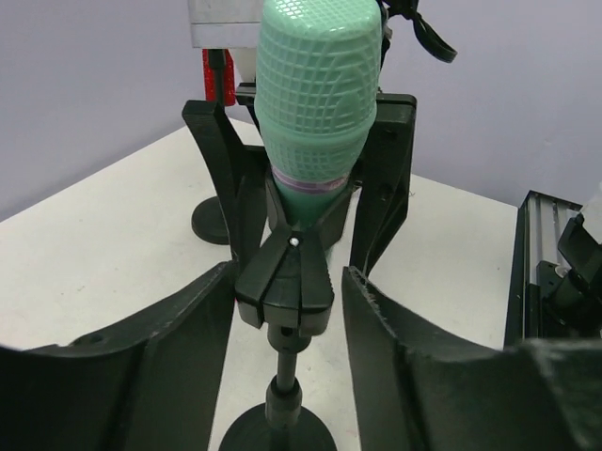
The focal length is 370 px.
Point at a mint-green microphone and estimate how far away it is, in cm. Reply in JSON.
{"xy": [318, 49], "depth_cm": 10.6}
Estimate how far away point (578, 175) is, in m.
0.66
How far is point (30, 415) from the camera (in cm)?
4.3
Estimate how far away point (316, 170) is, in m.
0.14
